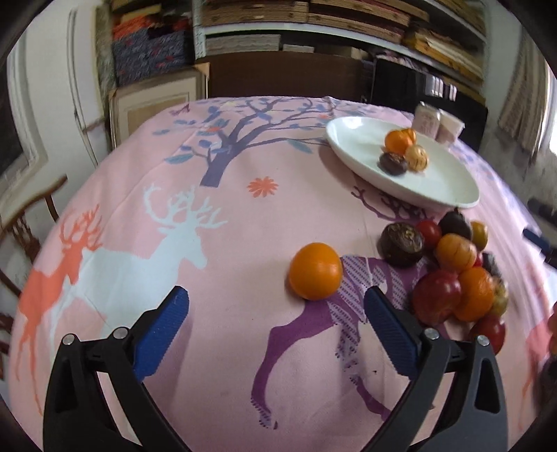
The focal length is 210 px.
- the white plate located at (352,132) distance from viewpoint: 12.7 in.
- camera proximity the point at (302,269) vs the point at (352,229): The point at (302,269).
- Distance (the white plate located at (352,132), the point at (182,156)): 10.9 in.
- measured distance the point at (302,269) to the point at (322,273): 0.5 in.
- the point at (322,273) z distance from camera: 5.2 in.
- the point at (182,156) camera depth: 10.9 in.
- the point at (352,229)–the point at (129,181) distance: 10.6 in.
